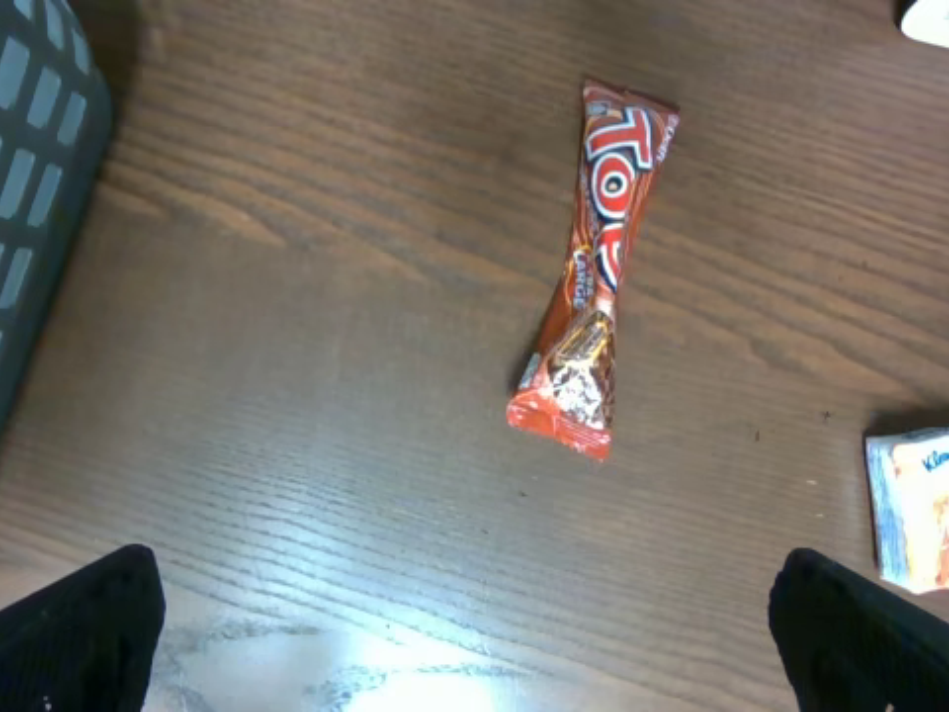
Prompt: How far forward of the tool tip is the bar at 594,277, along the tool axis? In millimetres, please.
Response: 222 millimetres

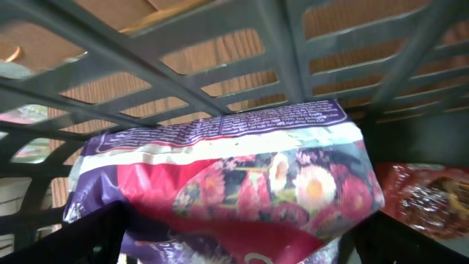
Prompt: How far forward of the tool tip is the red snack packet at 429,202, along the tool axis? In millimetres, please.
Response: 35 millimetres

